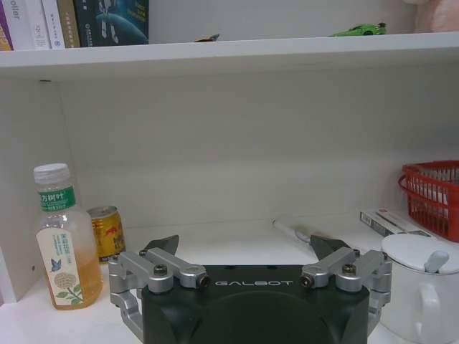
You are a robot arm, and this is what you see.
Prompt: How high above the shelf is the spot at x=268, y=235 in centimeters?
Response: 0.0 cm

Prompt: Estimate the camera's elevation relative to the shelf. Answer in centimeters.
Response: 28.2 cm

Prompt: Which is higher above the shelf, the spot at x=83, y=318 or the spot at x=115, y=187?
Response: The spot at x=115, y=187

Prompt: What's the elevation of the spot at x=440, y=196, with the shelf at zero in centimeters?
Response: 8.6 cm

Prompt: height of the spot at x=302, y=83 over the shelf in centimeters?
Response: 30.0 cm

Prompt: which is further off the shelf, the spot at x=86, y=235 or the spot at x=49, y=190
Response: The spot at x=49, y=190

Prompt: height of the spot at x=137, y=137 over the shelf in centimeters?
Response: 20.7 cm

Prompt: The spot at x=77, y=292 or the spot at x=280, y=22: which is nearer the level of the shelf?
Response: The spot at x=77, y=292

